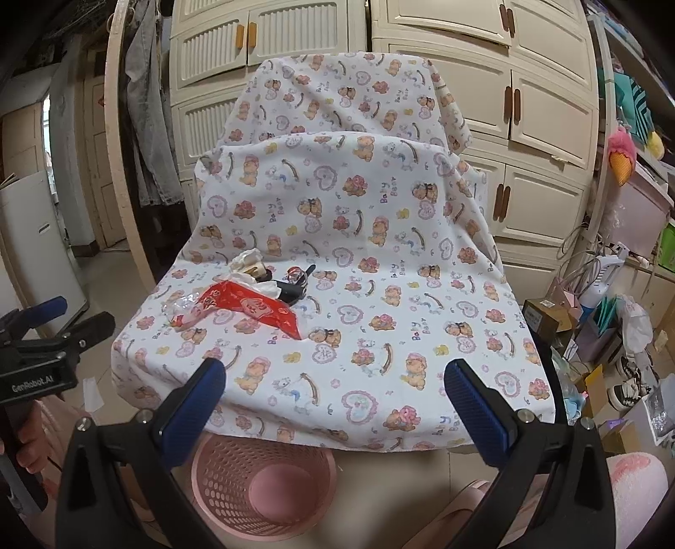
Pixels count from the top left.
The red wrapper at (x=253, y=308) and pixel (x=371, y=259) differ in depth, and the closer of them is the red wrapper at (x=253, y=308).
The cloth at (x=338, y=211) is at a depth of 358 millimetres.
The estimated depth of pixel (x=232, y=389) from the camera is 232 millimetres.
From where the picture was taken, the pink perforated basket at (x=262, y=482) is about 455 millimetres away.
